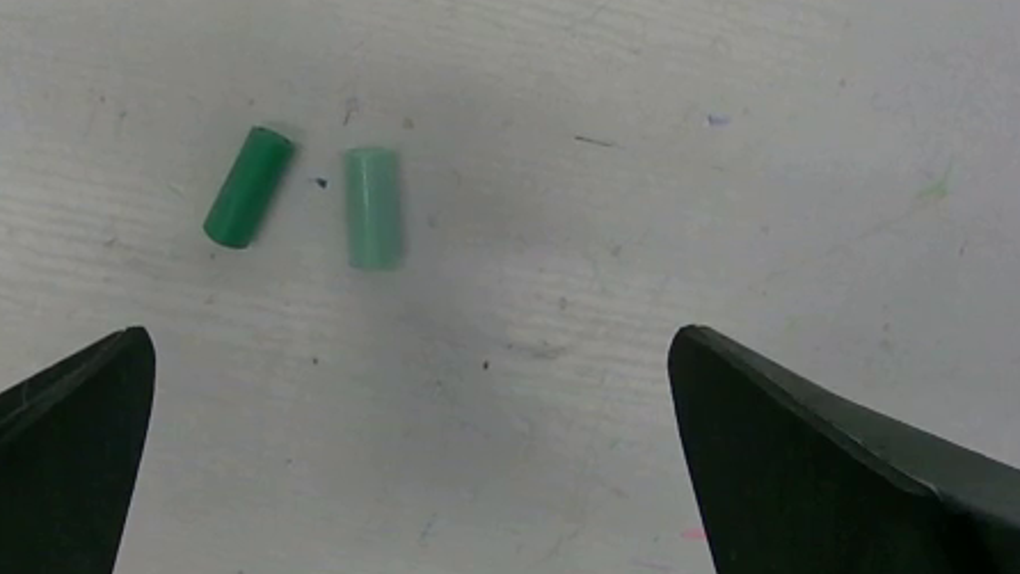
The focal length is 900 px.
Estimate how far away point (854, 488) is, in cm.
8.8
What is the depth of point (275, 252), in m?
0.238
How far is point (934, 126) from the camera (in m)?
0.234
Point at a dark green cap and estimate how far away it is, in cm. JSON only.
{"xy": [255, 174], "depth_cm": 22.6}
